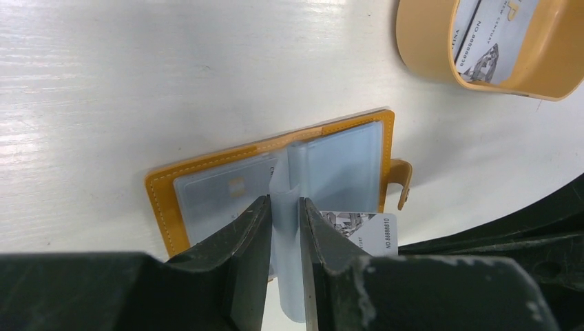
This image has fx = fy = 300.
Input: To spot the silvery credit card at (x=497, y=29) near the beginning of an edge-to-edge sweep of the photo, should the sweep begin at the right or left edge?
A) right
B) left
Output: A)
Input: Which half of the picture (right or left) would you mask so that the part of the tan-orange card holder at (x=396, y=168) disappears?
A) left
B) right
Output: B)
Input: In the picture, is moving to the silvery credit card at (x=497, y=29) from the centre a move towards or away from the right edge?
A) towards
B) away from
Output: A)
